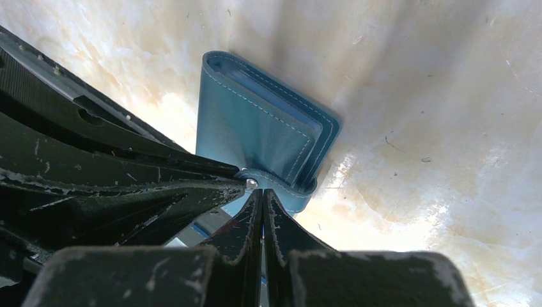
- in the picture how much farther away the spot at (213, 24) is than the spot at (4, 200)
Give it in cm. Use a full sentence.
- With the spot at (4, 200) set to zero depth, the spot at (213, 24) sits at 6.8 centimeters.
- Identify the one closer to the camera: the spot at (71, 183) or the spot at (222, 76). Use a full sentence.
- Between the spot at (71, 183) and the spot at (222, 76), the one more in the foreground is the spot at (71, 183).
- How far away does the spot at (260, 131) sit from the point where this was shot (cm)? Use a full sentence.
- Measured from the camera, the spot at (260, 131) is 13.4 centimeters away.
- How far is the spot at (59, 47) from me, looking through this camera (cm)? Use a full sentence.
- The scene depth at the spot at (59, 47) is 26.6 centimeters.
